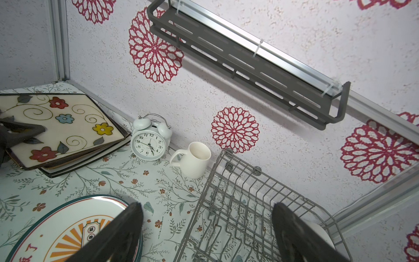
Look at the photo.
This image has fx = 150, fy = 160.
From the jaws, how far left or right is the clock at (150, 144)? Measure in inches. Answer in a sentence. -> The left-right offset of the clock at (150, 144) with respect to the end effector is 7.1 inches left.
Would the gripper still be short of the clock at (150, 144) after advancing 6 inches in the direction it points? -> yes
